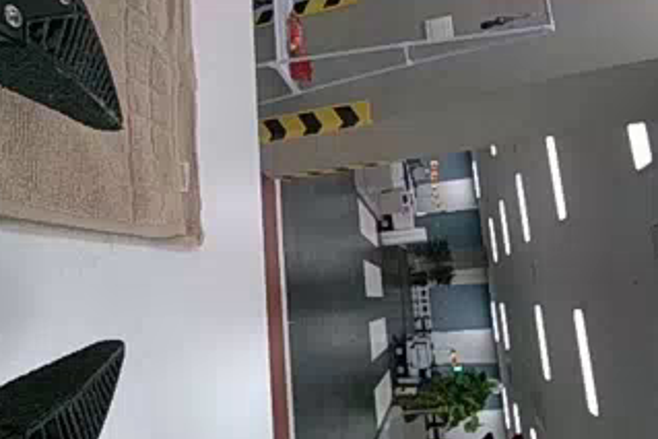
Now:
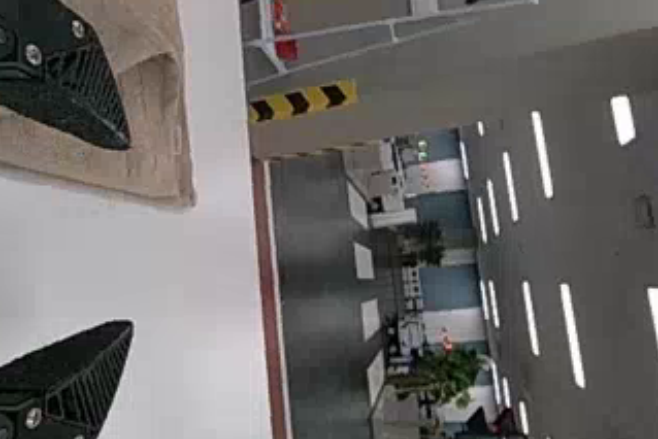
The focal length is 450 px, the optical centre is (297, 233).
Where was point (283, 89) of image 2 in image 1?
[296, 109]
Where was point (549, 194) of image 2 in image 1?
[563, 217]
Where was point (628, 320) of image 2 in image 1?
[644, 349]
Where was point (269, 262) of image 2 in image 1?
[277, 284]
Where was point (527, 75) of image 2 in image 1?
[542, 100]
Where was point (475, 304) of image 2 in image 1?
[485, 325]
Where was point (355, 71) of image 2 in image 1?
[369, 92]
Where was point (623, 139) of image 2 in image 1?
[640, 165]
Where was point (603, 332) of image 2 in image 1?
[617, 361]
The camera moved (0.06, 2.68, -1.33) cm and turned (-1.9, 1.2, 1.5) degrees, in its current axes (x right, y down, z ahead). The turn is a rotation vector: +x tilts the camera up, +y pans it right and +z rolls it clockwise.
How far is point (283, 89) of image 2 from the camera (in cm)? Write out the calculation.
In image 1: (296, 109)
Lens distortion: small
Without the rotation = (296, 109) rotated by (1.9, -1.2, -1.5) degrees = (283, 93)
Parallax in y = 93 - 89 = 4 px, too small to triangulate
Estimated depth ≈ 224.3 cm
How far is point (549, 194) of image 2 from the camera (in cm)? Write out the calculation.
In image 1: (563, 217)
Lens distortion: small
Without the rotation = (563, 217) rotated by (1.9, -1.2, -1.5) degrees = (550, 196)
Parallax in y = 196 - 194 = 2 px, too small to triangulate
Estimated depth ≈ 581.0 cm
